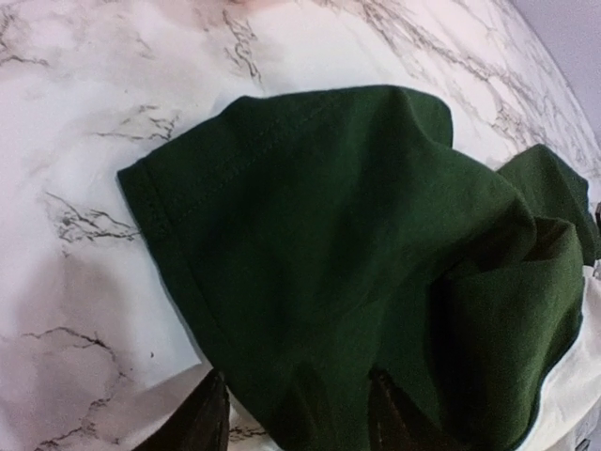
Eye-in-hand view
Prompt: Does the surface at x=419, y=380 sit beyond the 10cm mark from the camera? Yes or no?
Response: Yes

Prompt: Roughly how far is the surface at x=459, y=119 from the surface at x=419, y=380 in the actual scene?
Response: Close to 17cm.

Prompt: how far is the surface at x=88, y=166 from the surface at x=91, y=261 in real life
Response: I get 3cm.

